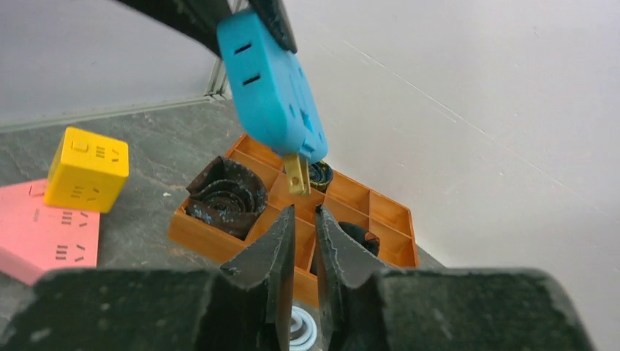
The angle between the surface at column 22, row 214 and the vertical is 80°.
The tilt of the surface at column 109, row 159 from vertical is 75°.
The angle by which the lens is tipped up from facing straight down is 58°.
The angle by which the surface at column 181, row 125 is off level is 0°.
